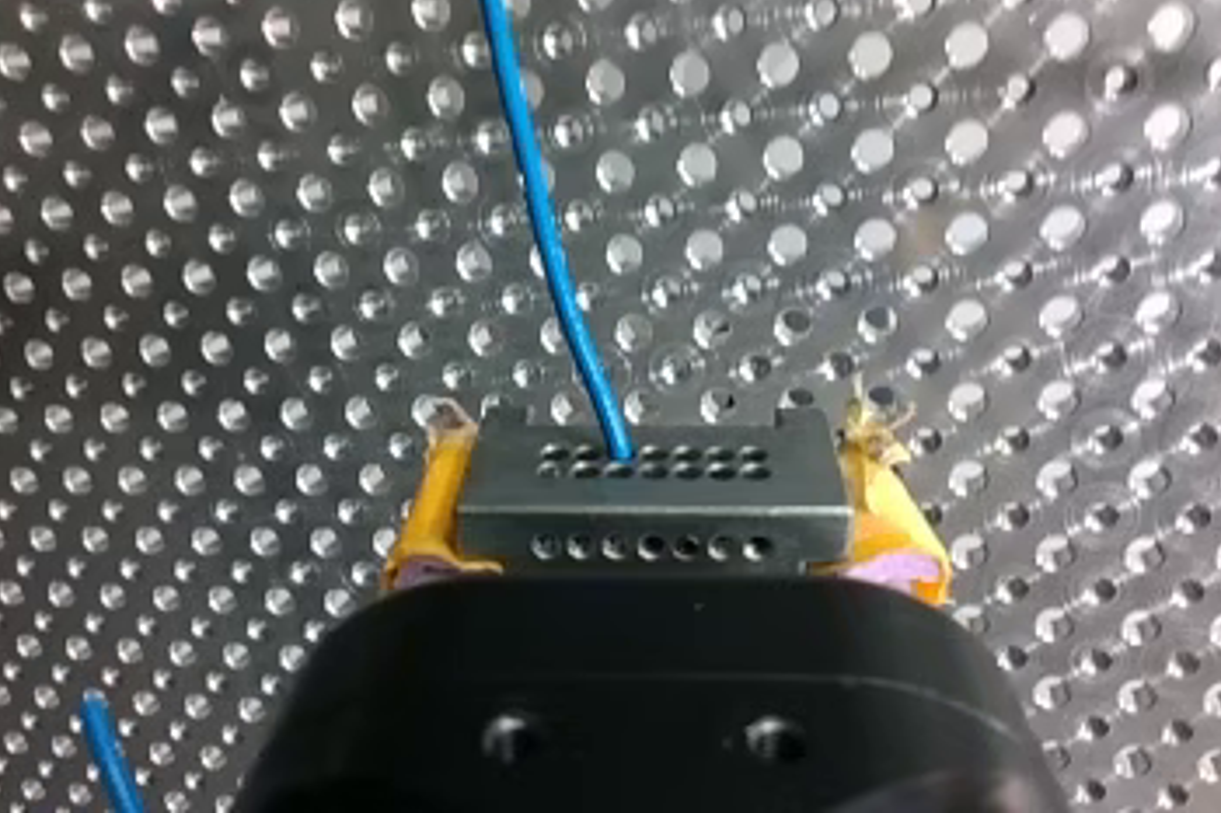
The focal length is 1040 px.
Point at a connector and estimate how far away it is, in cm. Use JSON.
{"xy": [706, 521], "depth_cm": 12.3}
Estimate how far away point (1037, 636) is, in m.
0.266
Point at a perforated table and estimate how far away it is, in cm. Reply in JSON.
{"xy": [1044, 239], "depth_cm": 23.2}
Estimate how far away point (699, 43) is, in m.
0.235
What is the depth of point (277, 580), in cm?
31.6
